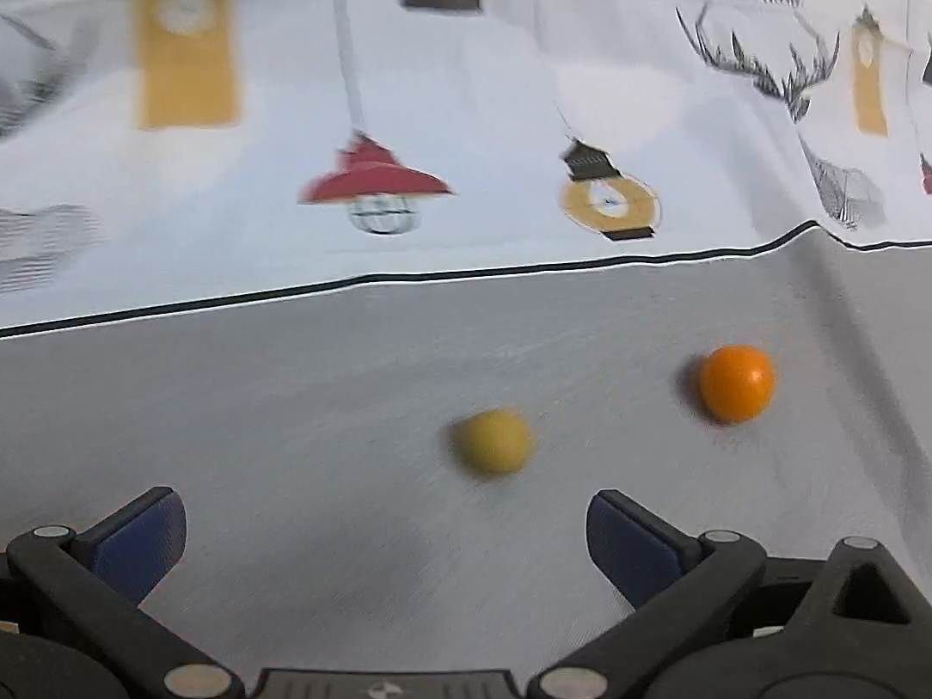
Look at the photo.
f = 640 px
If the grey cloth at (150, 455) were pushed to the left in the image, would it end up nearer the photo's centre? no
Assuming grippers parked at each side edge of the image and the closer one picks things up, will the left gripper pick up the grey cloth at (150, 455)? yes
